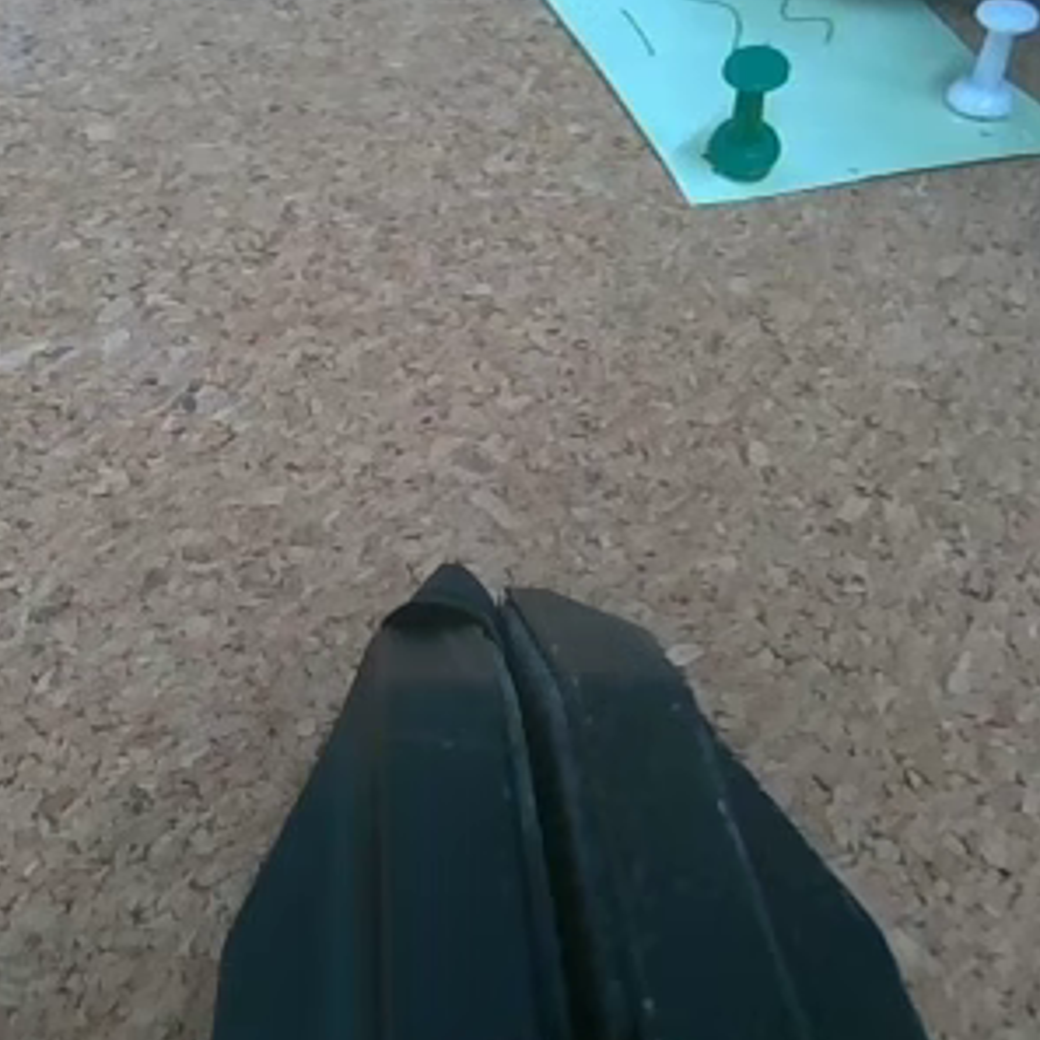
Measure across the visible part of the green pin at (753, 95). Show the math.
Actual span: about 1.6 cm
Opposite edges: (735, 181), (764, 48)
Apparent span = sqrt((764 - 735)^2 + (181 - 48)^2) = 136 px
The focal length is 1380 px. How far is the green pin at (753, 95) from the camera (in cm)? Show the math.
Depth = focal length * actual span / apparent span = 1380 * 1.6 / 136 = 16.2 cm
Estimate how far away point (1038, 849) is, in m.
0.099
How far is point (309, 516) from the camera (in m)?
0.115
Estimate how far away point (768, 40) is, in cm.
17.0
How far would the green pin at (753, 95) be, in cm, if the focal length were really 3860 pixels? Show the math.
Depth = focal length * actual span / apparent span = 3860 * 1.6 / 136 = 45.4 cm
